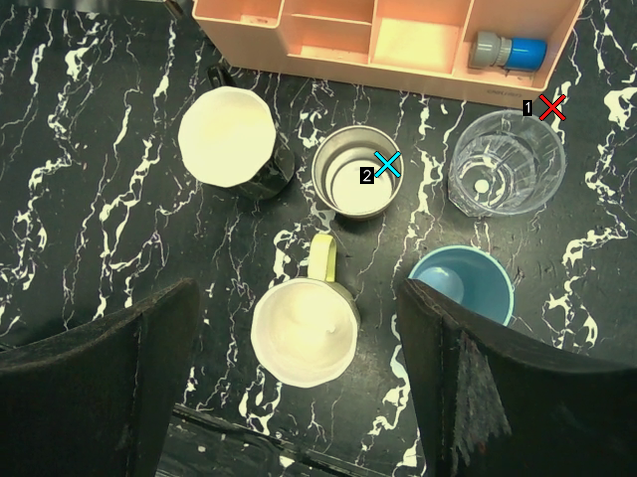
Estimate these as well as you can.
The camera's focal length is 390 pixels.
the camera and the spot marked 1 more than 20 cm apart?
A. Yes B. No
A. Yes

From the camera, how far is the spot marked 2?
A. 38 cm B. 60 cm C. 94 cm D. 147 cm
A. 38 cm

